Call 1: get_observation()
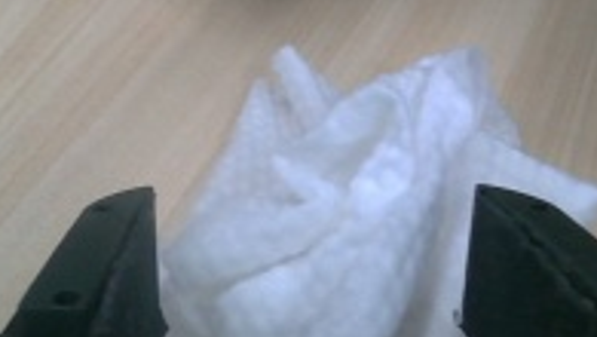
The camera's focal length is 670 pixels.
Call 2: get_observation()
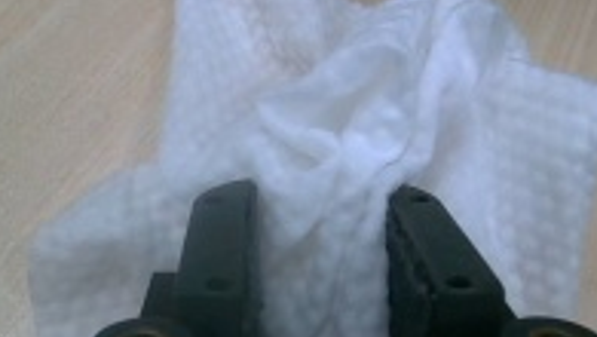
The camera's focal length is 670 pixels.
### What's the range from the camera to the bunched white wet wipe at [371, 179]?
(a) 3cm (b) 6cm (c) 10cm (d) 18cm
c

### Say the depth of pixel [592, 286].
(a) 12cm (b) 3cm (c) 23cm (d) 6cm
a

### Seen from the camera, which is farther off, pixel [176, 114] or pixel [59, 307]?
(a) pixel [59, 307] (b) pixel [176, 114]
b

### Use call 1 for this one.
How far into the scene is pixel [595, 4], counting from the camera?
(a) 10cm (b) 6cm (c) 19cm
c

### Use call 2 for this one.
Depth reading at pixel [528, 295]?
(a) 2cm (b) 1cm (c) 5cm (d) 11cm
d

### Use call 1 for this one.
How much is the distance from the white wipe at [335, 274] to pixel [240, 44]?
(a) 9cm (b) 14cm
a

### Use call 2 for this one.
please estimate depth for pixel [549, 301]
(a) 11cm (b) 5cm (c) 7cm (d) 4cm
a

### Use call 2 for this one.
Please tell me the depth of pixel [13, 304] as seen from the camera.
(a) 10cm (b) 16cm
a

